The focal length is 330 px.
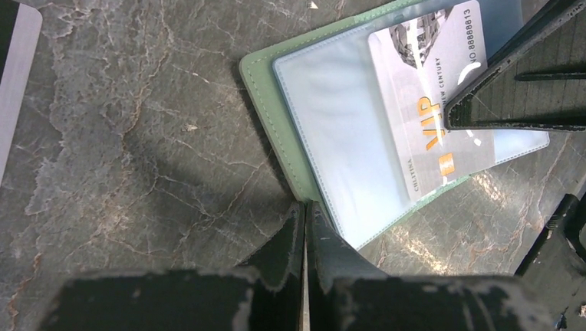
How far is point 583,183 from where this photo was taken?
23.2 centimetres

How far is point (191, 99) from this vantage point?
0.130 metres

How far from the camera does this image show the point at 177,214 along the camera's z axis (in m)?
0.135

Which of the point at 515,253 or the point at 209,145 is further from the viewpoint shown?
the point at 515,253

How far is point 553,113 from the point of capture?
140 millimetres

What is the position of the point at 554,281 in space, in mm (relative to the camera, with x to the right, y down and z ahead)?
(196, 87, 235)

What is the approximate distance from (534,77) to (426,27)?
0.169 ft

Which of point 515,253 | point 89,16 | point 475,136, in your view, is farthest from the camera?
point 515,253

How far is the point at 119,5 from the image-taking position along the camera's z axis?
11.7 cm

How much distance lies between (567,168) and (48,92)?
0.976ft

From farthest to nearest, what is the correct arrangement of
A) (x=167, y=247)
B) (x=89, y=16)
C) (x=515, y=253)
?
1. (x=515, y=253)
2. (x=167, y=247)
3. (x=89, y=16)

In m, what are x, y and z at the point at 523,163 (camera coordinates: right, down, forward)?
(0.148, -0.001, 0.204)

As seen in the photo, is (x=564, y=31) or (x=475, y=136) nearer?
(x=564, y=31)

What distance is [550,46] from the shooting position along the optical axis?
0.131 m

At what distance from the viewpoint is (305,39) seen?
141 millimetres

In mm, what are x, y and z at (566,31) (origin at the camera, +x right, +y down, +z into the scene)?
(110, -54, 127)

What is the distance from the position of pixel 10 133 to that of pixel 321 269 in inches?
4.35

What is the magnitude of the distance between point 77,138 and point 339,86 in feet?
0.332

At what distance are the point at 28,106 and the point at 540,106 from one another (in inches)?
7.84

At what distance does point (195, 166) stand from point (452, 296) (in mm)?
117

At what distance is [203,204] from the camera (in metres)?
0.138

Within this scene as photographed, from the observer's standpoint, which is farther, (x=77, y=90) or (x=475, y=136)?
(x=475, y=136)

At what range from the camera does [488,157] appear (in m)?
0.174
